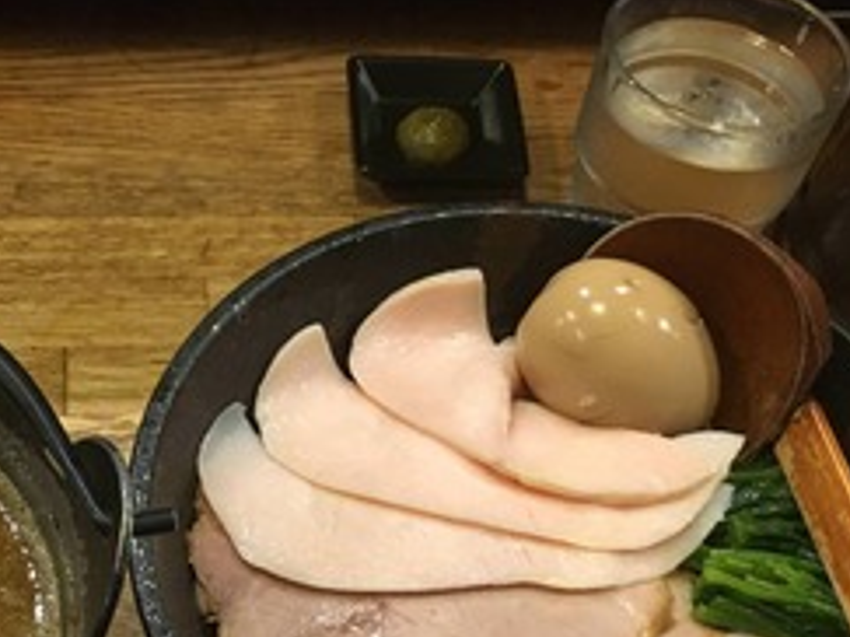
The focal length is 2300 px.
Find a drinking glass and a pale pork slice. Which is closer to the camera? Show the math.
Drinking glass: pixel (708, 99), depth ≈ 67.0 cm
Pale pork slice: pixel (393, 537), depth ≈ 53.5 cm
Depths: 53.5 < 67.0
Closer to the camera: pale pork slice
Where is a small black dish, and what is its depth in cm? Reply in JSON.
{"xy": [452, 92], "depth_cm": 71.2}
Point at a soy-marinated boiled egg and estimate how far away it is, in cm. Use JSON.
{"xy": [620, 348], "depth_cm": 54.9}
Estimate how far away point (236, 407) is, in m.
0.558
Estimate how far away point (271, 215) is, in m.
0.692
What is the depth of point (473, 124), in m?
0.704
